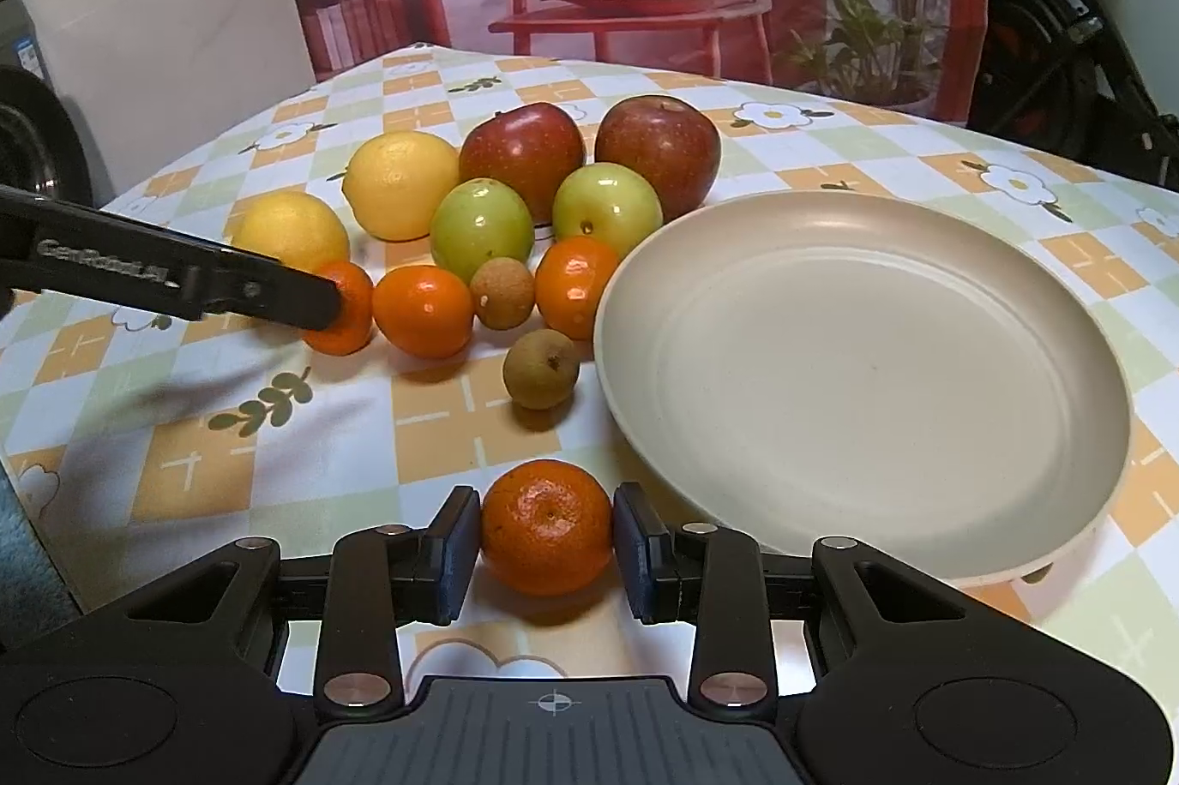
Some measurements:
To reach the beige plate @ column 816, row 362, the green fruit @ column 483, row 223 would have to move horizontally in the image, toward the right.
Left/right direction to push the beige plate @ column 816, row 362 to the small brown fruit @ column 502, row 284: left.
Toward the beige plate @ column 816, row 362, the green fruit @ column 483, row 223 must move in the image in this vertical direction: down.
